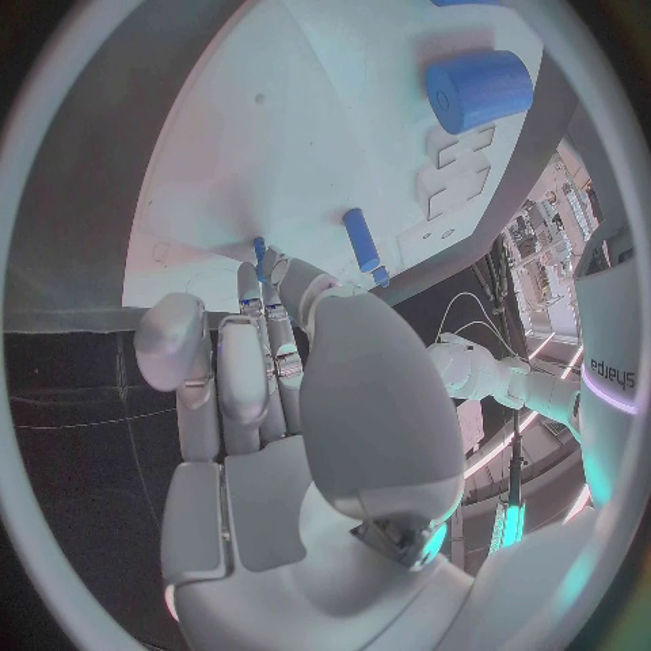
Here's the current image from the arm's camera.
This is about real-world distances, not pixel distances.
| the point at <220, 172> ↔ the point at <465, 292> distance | 89.2 centimeters |
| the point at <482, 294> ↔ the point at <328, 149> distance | 87.9 centimeters |
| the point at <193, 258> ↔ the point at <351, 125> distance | 13.9 centimeters |
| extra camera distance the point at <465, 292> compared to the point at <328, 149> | 55.3 centimeters |
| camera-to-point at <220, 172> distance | 7.2 centimeters |
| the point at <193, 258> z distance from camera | 12.6 centimeters |
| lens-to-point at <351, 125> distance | 7.6 centimeters |
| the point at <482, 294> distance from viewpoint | 60.6 centimeters |
